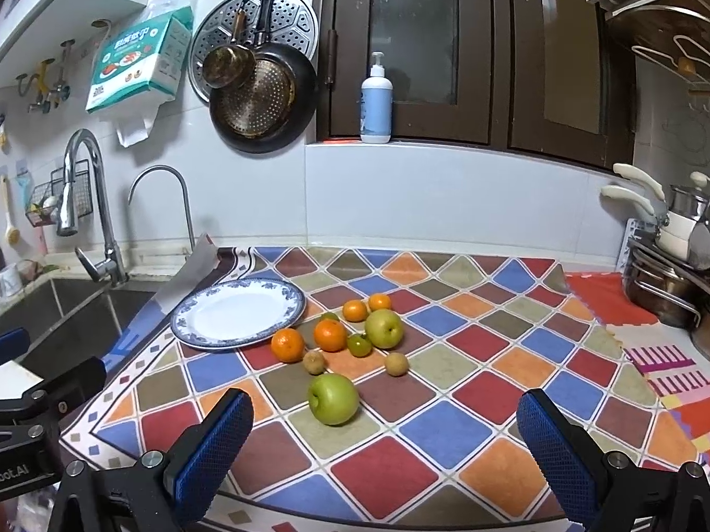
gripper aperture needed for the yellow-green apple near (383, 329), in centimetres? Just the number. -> 5.2
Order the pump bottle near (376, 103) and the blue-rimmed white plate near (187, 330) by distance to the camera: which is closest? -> blue-rimmed white plate
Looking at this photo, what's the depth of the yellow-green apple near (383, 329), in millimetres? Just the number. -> 386
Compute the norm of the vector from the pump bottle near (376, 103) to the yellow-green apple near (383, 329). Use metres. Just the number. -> 0.419
